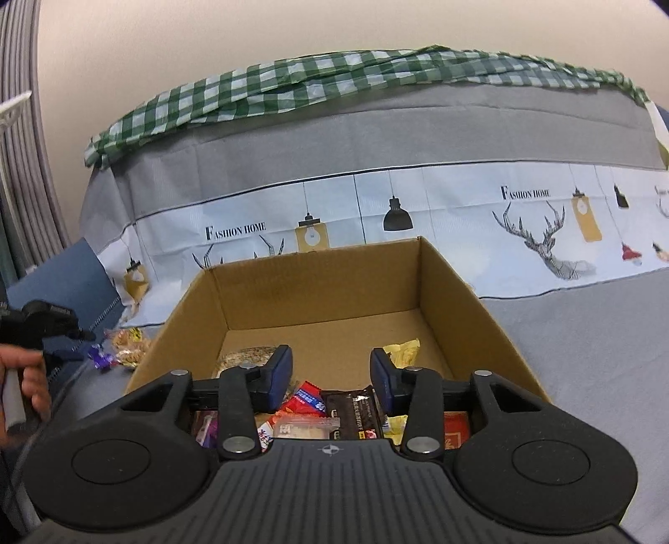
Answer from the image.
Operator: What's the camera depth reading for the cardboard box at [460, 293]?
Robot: 0.271 m
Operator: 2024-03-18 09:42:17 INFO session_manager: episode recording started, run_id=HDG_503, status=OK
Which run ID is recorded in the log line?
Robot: HDG_503
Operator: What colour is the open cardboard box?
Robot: Brown
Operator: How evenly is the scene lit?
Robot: The scene is lit fairly evenly, with soft light and no harsh shadows.
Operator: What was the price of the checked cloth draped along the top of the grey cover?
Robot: The photo cannot show its price.
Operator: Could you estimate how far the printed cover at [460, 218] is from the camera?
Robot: 0.570 m
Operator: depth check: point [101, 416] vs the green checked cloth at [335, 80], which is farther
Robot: the green checked cloth at [335, 80]
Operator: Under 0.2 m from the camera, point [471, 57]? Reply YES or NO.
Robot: NO
